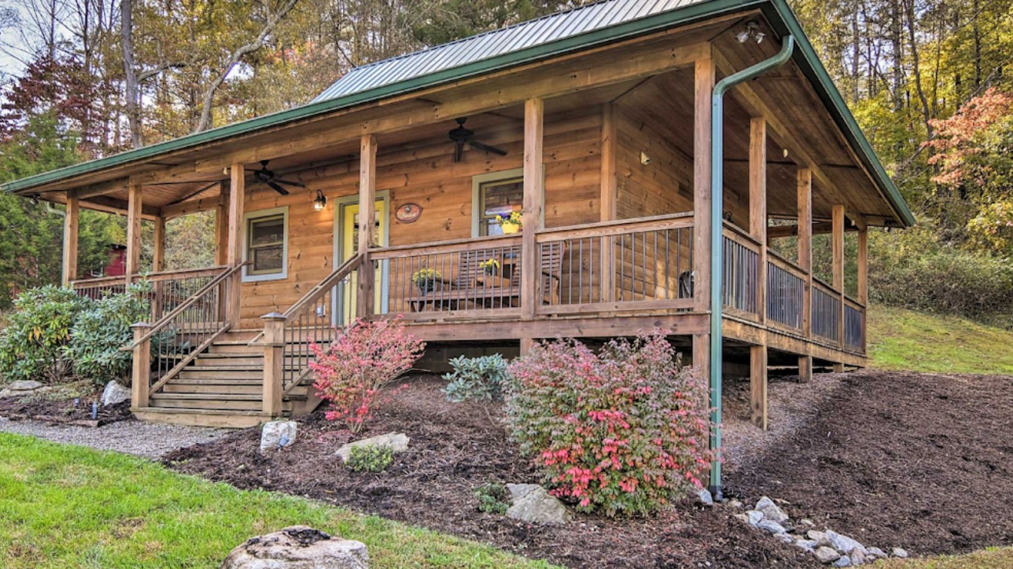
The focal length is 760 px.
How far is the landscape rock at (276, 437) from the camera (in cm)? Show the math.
Endpoints: (260, 435), (297, 435)
Real span ≈ 30.4 cm
Span in pixels = 297 - 260 = 37 px
Distance = focal length × real span / span in pixels = 760 × 30.4 / 37 = 624.4 cm
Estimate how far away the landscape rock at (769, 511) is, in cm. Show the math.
Endpoints: (759, 499), (786, 523)
Real span ≈ 25.1 cm
Span in pixels = √((786 - 759)² + (523 - 499)²) = 36 px
Distance = focal length × real span / span in pixels = 760 × 25.1 / 36 = 529.9 cm
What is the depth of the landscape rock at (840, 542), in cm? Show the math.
Endpoints: (822, 535), (866, 554)
Real span ≈ 30.2 cm
Span in pixels = √((866 - 822)² + (554 - 535)²) = 48 px
Distance = focal length × real span / span in pixels = 760 × 30.2 / 48 = 478.2 cm
